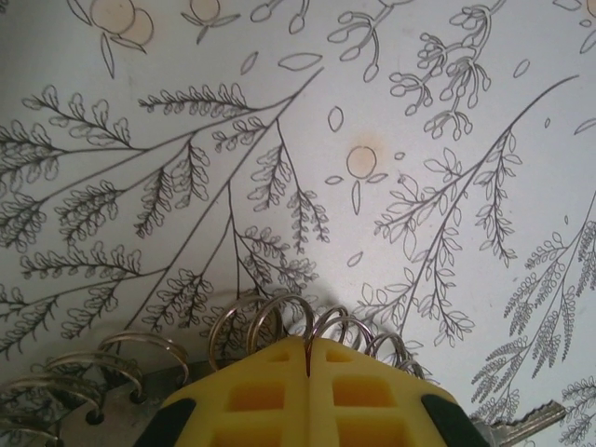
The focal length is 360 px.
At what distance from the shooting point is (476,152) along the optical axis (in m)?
0.110

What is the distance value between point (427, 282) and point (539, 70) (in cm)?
7.4

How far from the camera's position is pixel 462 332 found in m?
0.120

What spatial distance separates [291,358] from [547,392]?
114 mm

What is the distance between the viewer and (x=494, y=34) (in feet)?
0.346

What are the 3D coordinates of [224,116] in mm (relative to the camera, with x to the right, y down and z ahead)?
(-19, -27, 91)

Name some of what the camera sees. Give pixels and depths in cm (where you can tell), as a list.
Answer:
- keyring [279,321]
- silver key [526,421]: 13.4 cm

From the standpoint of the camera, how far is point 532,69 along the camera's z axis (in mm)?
111

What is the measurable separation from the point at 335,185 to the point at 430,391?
0.184 ft

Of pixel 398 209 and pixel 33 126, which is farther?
pixel 398 209

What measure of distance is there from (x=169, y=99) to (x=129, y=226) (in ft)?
0.107

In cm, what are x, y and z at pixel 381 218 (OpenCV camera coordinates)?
(2.3, -0.2, 10.6)

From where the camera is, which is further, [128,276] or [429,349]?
[429,349]

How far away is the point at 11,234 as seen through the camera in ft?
0.274

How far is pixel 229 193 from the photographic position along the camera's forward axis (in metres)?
0.094

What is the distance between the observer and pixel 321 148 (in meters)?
0.098

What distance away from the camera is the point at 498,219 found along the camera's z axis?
0.117 m
